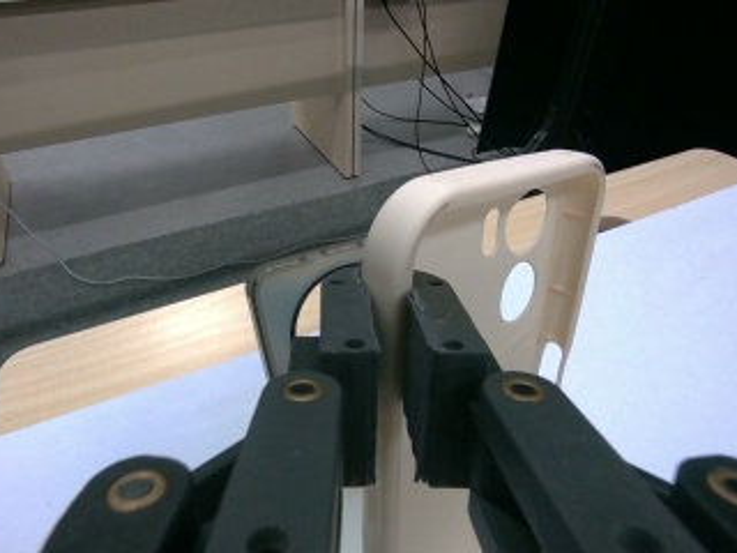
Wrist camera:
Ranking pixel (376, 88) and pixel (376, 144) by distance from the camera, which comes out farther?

pixel (376, 88)

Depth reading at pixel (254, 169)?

around 192 cm

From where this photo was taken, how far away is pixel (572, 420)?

around 7 cm

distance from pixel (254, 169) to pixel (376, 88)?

around 86 cm

